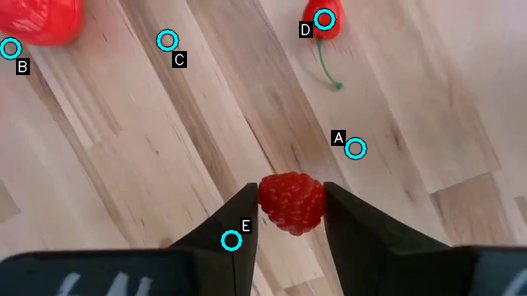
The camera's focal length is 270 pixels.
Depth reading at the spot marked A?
0.168 meters
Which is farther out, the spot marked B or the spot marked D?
the spot marked B
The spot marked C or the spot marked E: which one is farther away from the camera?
the spot marked C
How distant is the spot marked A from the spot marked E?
0.126 meters
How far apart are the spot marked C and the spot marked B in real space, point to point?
0.132 meters
